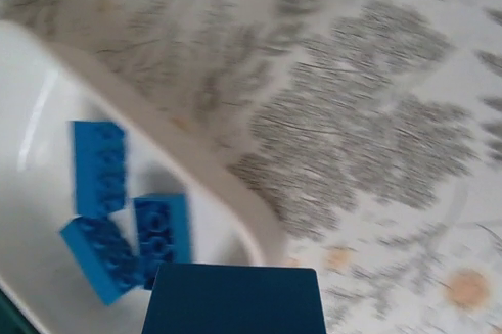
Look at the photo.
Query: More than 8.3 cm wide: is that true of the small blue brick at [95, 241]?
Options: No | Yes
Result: No
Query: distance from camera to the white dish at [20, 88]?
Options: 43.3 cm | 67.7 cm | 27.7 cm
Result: 27.7 cm
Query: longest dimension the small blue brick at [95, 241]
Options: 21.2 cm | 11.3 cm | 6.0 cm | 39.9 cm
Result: 6.0 cm
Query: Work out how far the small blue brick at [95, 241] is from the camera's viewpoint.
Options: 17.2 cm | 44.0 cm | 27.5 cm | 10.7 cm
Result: 27.5 cm
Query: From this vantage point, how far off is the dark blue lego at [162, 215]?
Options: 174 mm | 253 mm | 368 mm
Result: 253 mm
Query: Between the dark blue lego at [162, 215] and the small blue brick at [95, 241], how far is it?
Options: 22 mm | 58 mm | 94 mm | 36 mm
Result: 58 mm
